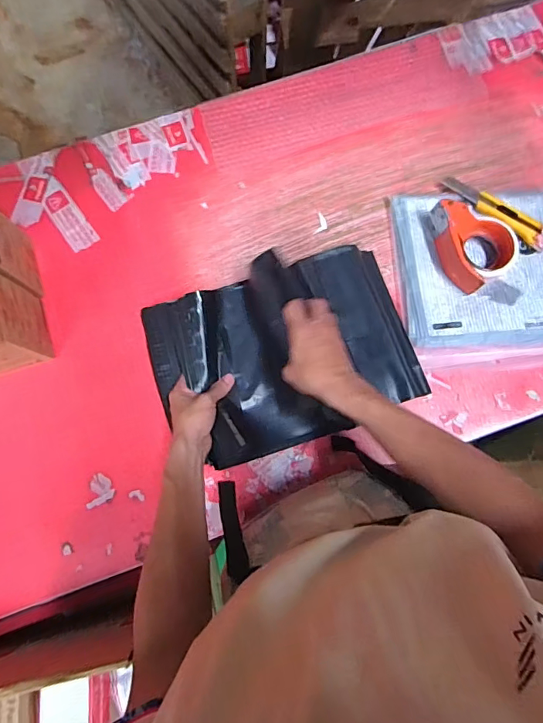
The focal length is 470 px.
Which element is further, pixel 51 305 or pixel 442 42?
pixel 442 42

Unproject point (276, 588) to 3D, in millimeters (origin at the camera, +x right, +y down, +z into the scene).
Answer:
(4, 185, 381)

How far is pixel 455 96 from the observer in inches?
32.81

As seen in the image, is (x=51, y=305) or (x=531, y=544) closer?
(x=531, y=544)

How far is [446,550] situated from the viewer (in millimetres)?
331

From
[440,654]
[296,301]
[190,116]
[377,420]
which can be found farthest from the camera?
[190,116]

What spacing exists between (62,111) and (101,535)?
5.775 ft

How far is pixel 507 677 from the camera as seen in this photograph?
0.230m

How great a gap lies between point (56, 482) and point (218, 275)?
1.330 feet

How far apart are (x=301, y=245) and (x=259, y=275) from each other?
15.3 cm

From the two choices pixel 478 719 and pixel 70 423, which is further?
pixel 70 423

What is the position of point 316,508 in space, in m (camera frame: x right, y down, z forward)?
(0.049, 0.160, 0.505)

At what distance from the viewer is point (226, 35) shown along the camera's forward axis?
1296mm

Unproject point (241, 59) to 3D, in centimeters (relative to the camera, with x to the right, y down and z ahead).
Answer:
(-10.3, -104.0, 159.8)

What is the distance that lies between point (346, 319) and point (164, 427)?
32.0cm

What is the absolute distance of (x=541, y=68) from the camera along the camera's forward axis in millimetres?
837

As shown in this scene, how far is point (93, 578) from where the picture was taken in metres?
0.681

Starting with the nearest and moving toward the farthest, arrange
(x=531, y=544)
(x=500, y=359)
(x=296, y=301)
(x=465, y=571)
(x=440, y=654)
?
(x=440, y=654) < (x=465, y=571) < (x=531, y=544) < (x=296, y=301) < (x=500, y=359)

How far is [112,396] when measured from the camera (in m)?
0.731

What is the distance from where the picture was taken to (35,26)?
1.855 metres

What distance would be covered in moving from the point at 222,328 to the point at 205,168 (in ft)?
0.995

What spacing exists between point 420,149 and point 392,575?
729 millimetres

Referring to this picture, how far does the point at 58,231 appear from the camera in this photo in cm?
78.1
